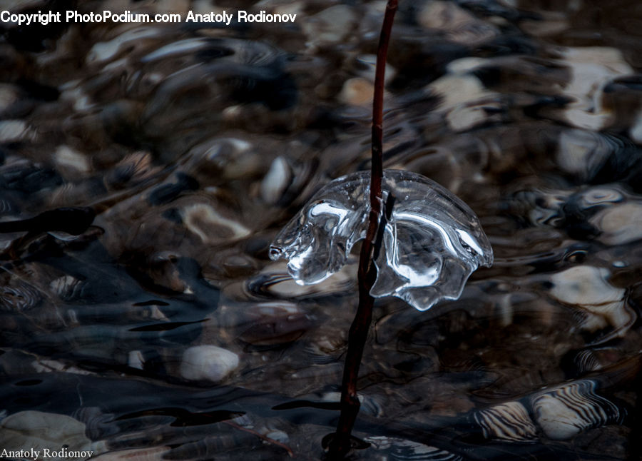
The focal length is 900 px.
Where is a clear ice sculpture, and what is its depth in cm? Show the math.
Position in the image: (406, 245)
Edges: (284, 228), (490, 247)
Size in the image = √((490 - 284)² + (247 - 228)²) = 207 px
Actual size ≈ 9.3 cm
Depth = focal length · actual size / size in the image = 900 · 9.3 / 207 = 40.4 cm
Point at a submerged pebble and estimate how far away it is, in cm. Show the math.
Position in the image: (207, 363)
Edges: (180, 365), (238, 361)
Size in the image = √((238 - 180)² + (365 - 361)²) = 58 px
Actual size ≈ 3.2 cm
Depth = focal length · actual size / size in the image = 900 · 3.2 / 58 = 49.7 cm
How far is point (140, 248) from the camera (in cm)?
55.9
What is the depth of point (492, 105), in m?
0.600
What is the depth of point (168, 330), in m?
0.520
